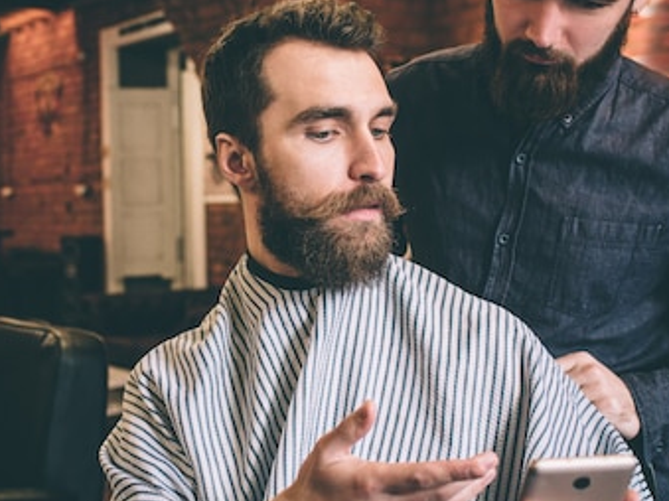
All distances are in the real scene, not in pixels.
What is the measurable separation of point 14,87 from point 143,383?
31.2 feet

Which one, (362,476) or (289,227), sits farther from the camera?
(289,227)

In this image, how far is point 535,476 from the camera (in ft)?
3.05

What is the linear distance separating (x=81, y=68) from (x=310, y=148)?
26.3ft

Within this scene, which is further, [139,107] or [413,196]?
[139,107]

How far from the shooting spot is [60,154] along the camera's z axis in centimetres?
926

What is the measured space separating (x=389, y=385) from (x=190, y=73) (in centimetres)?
774

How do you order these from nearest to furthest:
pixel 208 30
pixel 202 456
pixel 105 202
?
1. pixel 202 456
2. pixel 208 30
3. pixel 105 202

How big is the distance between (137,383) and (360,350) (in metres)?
0.29

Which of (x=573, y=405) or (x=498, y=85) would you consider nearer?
(x=573, y=405)

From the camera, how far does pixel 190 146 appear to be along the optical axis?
8577 mm

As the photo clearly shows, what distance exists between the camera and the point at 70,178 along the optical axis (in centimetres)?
911

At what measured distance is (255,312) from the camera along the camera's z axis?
1.37m

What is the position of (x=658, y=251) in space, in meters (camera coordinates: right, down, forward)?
(0.45, 0.00, 1.51)

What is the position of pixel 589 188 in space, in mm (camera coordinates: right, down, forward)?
(363, -90, 1532)

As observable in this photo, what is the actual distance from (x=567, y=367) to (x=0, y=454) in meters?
1.46

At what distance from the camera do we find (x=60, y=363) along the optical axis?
217 cm

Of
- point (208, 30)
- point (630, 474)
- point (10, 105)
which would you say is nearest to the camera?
point (630, 474)

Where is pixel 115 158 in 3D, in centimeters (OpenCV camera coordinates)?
(-181, -76, 848)

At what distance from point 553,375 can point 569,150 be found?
1.33ft

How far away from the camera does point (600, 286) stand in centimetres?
151

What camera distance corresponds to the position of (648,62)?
4.51 meters

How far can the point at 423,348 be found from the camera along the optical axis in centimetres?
130
